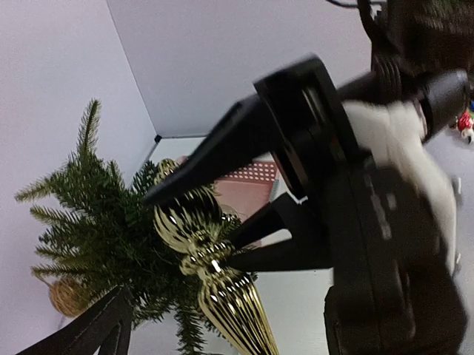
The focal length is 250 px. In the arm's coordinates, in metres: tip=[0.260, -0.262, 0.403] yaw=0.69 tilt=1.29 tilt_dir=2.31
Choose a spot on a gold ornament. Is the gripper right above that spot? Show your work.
Gold ornament: at (191, 223)
Spot straight below the gripper: (236, 315)
Error right in the image: about -0.020 m
Error up in the image: about 0.043 m
Image right, in the arm's axes = (cos(yaw), sin(yaw)) = (cos(0.69), sin(0.69)) = (0.771, 0.637)
Image up, in the arm's axes = (-sin(yaw), cos(yaw)) = (-0.637, 0.771)
Move = error right * image right + error up * image up = -0.020 * (0.771, 0.637) + 0.043 * (-0.637, 0.771) = (-0.043, 0.020) m
New position = tip + move = (0.260, -0.262) + (-0.043, 0.020) = (0.217, -0.242) m
Length of the move = sqrt((-0.043)^2 + 0.020^2) = 0.047 m
Lined up (within 0.02 m)? 0.047 >= 0.02, so no
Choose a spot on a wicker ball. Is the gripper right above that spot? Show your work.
Wicker ball: at (64, 291)
Spot straight below the gripper: (236, 315)
Error right in the image: about -0.225 m
Error up in the image: about 0.045 m
Image right, in the arm's axes = (cos(yaw), sin(yaw)) = (cos(0.69), sin(0.69)) = (0.771, 0.637)
Image up, in the arm's axes = (-sin(yaw), cos(yaw)) = (-0.637, 0.771)
Move = error right * image right + error up * image up = -0.225 * (0.771, 0.637) + 0.045 * (-0.637, 0.771) = (-0.202, -0.109) m
New position = tip + move = (0.260, -0.262) + (-0.202, -0.109) = (0.058, -0.371) m
Length of the move = sqrt((-0.202)^2 + (-0.109)^2) = 0.230 m
Lined up (within 0.02 m)? 0.230 >= 0.02, so no
